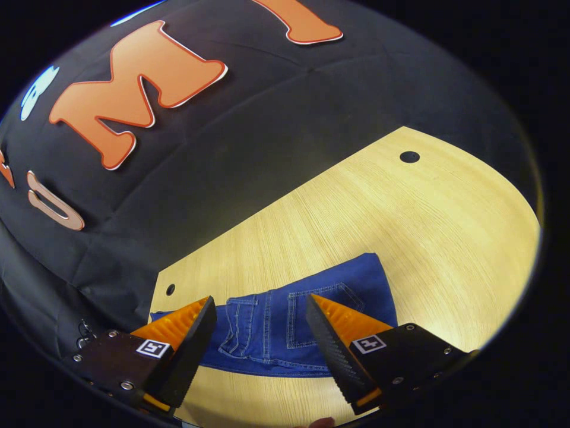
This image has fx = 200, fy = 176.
**Question:** At what distance from the camera does the table at pixel <408, 226> appear? Say it as you would aloud.
**Answer:** Twelve inches.

**Question:** In this photo, does the spot at <232, 205> lie less than 12 inches from the point the shot was taken from? Return a boolean.
**Answer:** False

**Question:** Estimate the camera's range to the spot at <278, 181>. Say it as you would aloud.
**Answer:** Twenty inches.

**Question:** Measure the straight-line distance from the spot at <278, 181> to the table at pixel <408, 226>. Say it as you would aloud.
**Answer:** Thirteen inches.

**Question:** Depth to the spot at <183, 285>, please. Say it as you would aloud.
**Answer:** Twenty inches.

**Question:** Between the spot at <235, 235> and the spot at <158, 128>, what's the distance? Say it as you would aloud.
**Answer:** Fifteen inches.

**Question:** I'd like to know which is nearer the camera: the spot at <235, 235> or the spot at <158, 128>.
**Answer:** The spot at <158, 128>.

**Question:** Determine whether the spot at <407, 187> is located at a distance greater than 5.8 inches from the camera. Return a boolean.
**Answer:** True

